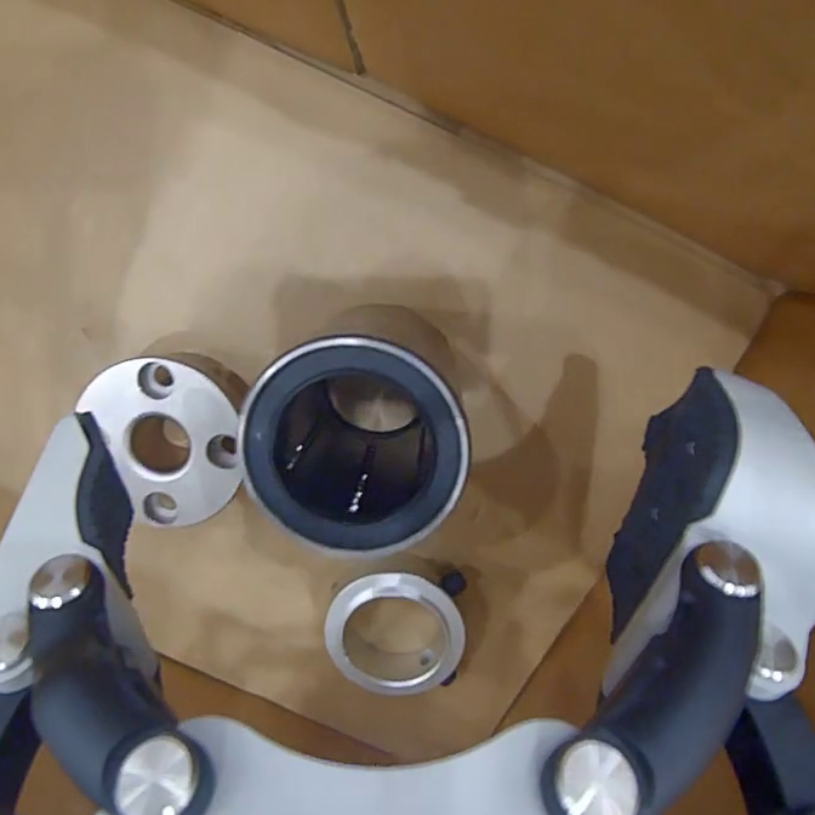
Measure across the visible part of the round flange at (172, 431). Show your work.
True size ≈ 5.2 cm
Opposite edges: (132, 361), (219, 511)
Size in the image = √((219 − 132)² + (511 − 361)²) = 173 px
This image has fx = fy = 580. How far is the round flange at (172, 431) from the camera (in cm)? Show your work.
Depth = focal length × true size / size in the image = 580 × 5.2 / 173 = 17.4 cm
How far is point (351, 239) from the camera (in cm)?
17.9
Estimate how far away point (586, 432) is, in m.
0.190
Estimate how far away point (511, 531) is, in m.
0.201
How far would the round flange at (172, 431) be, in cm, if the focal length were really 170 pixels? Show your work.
Depth = focal length × true size / size in the image = 170 × 5.2 / 173 = 5.1 cm
